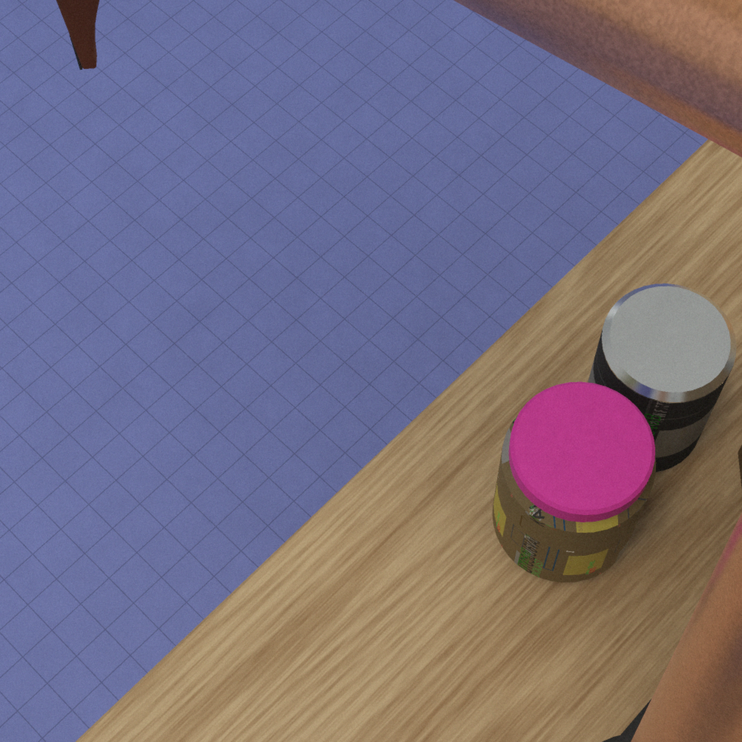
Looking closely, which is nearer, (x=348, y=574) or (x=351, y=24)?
(x=348, y=574)

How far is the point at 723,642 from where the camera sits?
0.436 metres

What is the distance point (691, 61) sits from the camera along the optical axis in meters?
0.255

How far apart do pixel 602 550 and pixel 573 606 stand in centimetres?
5.7

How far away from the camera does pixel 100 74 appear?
1921 millimetres

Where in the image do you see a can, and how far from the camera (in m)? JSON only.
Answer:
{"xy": [667, 362], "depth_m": 0.785}

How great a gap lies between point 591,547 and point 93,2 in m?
0.388

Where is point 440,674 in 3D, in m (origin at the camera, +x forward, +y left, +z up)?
(0.822, -0.040, -0.173)

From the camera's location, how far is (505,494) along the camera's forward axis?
0.788 metres

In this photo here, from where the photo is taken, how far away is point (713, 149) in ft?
3.209

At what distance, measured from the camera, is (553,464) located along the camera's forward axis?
29.86 inches

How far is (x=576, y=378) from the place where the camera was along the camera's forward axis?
0.904 m

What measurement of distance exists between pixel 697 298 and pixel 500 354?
151 mm

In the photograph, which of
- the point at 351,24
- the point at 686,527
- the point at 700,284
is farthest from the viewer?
the point at 351,24

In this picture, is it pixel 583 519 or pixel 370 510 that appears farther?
pixel 370 510

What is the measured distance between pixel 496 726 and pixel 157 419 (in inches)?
37.58

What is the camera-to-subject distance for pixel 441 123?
1877mm

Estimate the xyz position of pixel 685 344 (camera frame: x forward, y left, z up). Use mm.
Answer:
(789, -173, 14)
